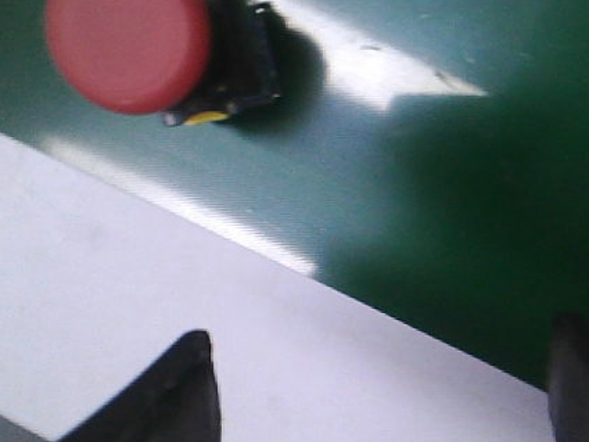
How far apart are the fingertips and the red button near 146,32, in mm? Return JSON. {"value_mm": 99}
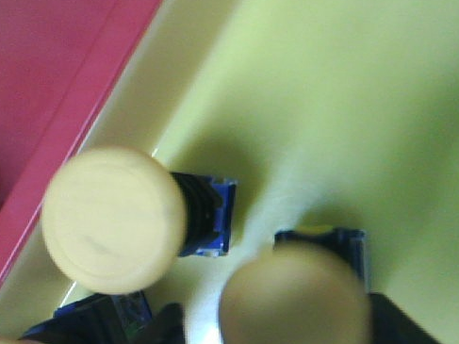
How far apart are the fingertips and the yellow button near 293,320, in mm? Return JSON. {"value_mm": 10}
